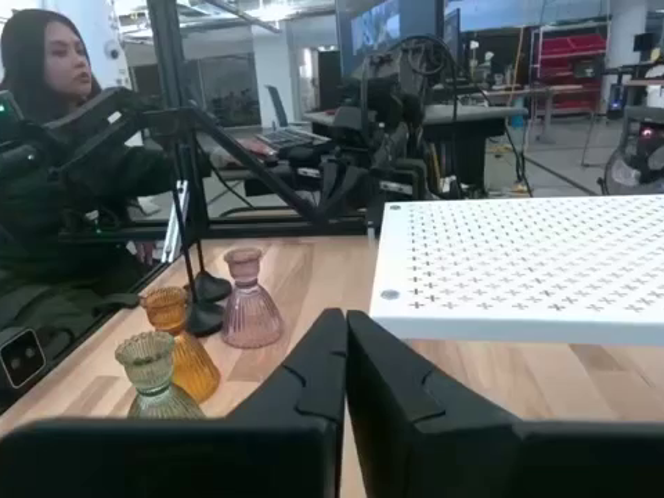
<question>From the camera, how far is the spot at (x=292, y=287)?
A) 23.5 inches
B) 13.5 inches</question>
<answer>A)</answer>
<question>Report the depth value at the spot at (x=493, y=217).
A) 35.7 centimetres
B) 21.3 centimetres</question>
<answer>A)</answer>
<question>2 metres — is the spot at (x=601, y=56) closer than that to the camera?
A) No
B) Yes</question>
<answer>A)</answer>
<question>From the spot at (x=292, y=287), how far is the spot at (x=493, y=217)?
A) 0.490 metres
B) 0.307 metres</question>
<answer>B)</answer>
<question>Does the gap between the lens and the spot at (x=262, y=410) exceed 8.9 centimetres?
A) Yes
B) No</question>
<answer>B)</answer>
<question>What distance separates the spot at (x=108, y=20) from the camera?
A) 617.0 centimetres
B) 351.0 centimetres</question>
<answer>B)</answer>
